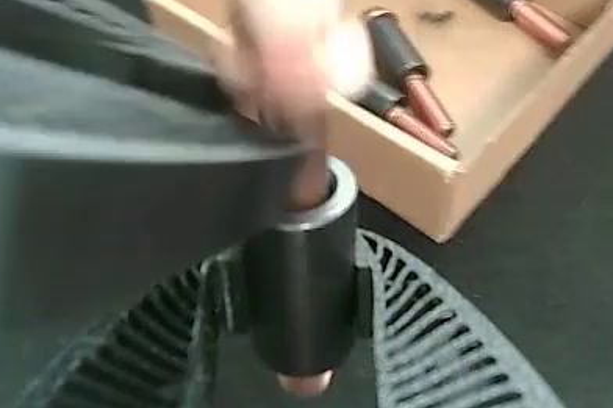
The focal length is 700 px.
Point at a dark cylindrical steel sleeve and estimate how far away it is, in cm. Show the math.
Pixel: (299, 266)
Opposite edges: (244, 267), (354, 267)
Span in pixels = 354 - 244 = 110 px
Physical span ≈ 1.8 cm
Depth = focal length × physical span / span in pixels = 700 × 1.8 / 110 = 11.5 cm
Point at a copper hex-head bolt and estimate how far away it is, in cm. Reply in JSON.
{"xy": [399, 60], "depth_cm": 30.4}
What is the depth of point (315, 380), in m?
0.130
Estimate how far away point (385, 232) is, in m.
0.261
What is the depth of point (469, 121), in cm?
30.1
